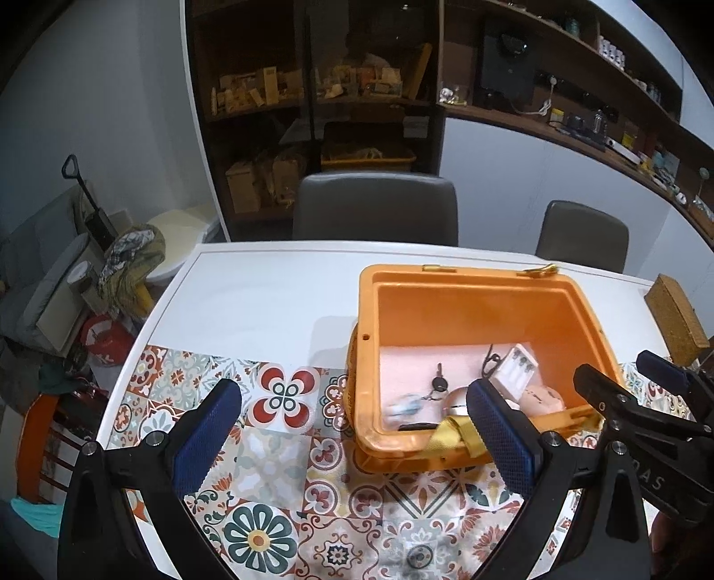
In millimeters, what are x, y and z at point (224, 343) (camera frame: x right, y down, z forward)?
(-209, 65, 407)

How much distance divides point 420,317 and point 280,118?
156.8cm

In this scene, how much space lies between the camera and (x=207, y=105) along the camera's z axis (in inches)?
28.20

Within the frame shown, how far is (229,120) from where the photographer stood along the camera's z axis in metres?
0.870

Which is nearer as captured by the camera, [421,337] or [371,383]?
[371,383]

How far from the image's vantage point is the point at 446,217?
1.946 ft

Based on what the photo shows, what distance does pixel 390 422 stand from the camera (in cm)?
31.4

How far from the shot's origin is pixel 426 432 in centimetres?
17.8

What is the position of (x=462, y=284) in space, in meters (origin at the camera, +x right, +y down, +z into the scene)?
(0.125, -0.021, 0.298)

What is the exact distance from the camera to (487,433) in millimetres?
87

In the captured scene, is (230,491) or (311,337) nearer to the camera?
(230,491)

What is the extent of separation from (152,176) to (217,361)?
1490mm

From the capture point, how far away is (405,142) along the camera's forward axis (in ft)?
3.638

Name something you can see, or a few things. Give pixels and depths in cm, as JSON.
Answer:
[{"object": "patterned cloth", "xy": [277, 464], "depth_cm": 28.5}]

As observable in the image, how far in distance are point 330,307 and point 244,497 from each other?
1.049ft

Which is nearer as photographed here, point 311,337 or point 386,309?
point 386,309

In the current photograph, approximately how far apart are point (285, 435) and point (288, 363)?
0.109 meters

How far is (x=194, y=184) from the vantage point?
1.243 metres
